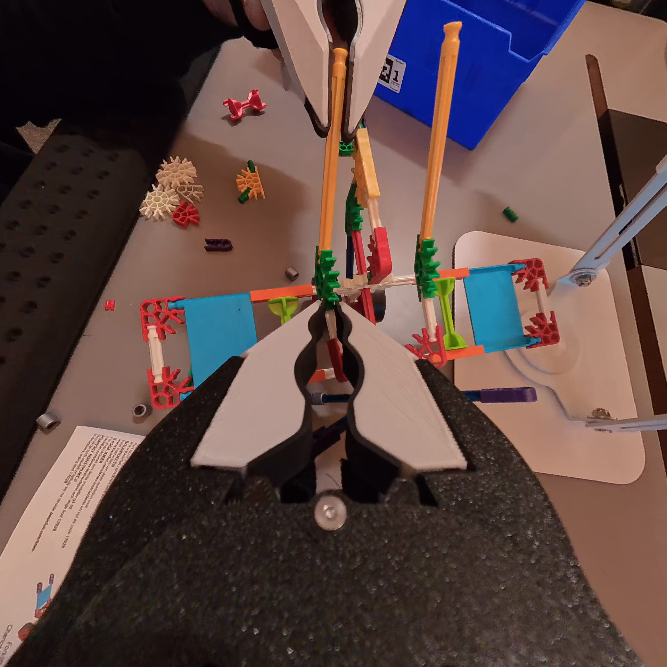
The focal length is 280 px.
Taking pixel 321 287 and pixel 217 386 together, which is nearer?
pixel 217 386

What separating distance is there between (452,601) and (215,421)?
0.06 m

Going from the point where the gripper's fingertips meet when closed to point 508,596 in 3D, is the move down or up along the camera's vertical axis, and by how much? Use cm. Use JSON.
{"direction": "down", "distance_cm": 5.4}

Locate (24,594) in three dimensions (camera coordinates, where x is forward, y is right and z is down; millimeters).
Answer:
(160, -176, 149)

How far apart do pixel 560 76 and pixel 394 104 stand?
0.895 feet

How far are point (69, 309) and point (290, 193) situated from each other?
0.22 m

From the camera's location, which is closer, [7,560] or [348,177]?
[7,560]

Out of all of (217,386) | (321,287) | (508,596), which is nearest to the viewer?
(508,596)

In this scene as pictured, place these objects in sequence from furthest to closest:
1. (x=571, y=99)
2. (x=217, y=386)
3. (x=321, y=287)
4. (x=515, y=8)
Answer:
(x=571, y=99) → (x=515, y=8) → (x=321, y=287) → (x=217, y=386)

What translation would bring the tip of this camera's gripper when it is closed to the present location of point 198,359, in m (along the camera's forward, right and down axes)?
(0.007, -0.077, 0.030)

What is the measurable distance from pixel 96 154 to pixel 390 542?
1.194ft

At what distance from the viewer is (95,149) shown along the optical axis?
25.6cm

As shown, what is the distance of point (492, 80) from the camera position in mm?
271

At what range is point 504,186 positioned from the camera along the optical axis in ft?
1.07

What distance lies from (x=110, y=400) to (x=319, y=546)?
23.5 centimetres

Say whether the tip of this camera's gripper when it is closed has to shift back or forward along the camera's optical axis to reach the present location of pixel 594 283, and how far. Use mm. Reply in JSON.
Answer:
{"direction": "forward", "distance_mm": 136}

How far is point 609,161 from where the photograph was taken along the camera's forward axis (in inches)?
14.52

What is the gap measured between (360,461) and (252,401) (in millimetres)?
34

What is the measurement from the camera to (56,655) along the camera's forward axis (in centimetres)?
3.7

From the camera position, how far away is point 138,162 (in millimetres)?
261

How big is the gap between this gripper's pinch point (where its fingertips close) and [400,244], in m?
0.17

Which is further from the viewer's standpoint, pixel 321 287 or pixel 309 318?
pixel 321 287

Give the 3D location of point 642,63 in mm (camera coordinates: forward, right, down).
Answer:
(436, 482, -420)

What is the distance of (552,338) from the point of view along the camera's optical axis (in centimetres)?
19.6

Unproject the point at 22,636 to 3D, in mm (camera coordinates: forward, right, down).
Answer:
(154, -172, 167)

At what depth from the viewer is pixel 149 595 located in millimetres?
42

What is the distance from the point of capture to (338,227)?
283 millimetres
